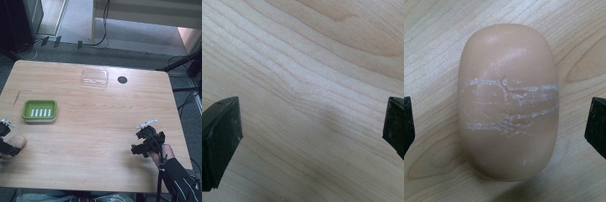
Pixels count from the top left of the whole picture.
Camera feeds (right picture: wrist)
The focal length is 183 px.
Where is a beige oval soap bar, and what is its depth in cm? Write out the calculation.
Location: (508, 101)
Edge pixels: (508, 23), (508, 181)
Apparent size = 181 − 23 = 158 px
Real size ≈ 9.0 cm
Distance = focal length × real size / apparent size = 183 × 9.0 / 158 = 10.4 cm
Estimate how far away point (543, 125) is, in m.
0.098
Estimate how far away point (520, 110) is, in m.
0.096
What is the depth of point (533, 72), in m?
0.096
